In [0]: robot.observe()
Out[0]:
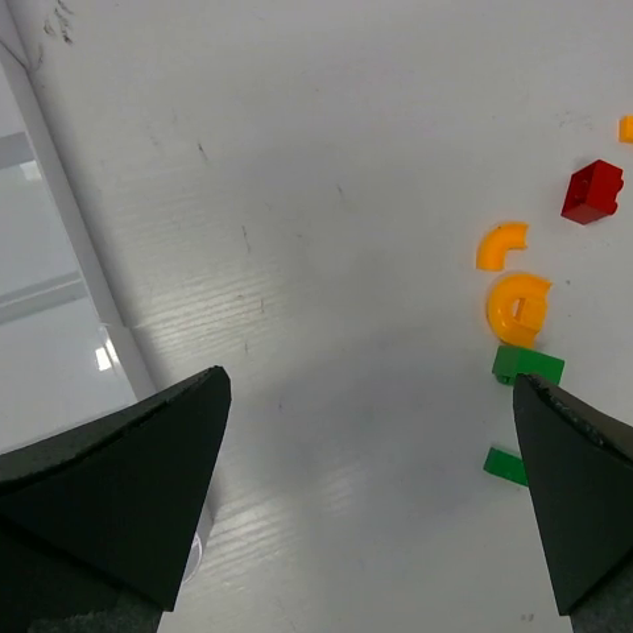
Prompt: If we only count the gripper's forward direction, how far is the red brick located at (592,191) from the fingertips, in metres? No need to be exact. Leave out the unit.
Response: 0.19

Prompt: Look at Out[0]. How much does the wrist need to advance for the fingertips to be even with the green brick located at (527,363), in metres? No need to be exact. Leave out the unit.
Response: 0.10

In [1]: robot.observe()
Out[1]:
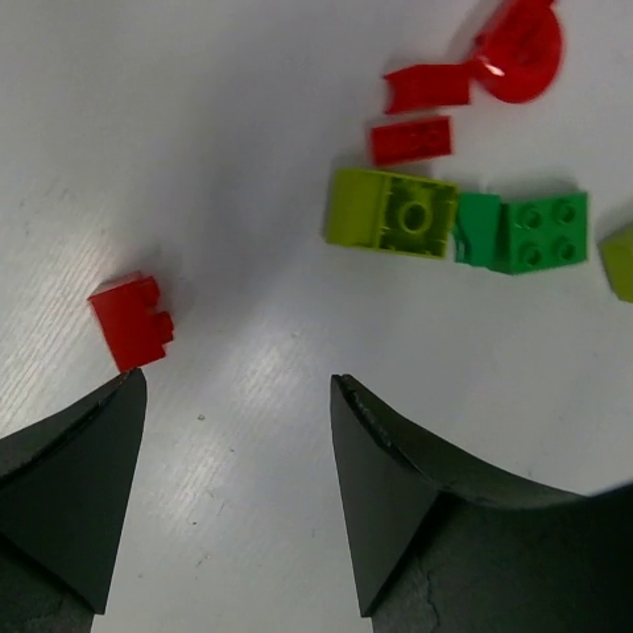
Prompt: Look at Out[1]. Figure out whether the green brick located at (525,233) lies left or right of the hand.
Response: right

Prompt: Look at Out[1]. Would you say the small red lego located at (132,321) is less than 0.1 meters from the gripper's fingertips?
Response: yep

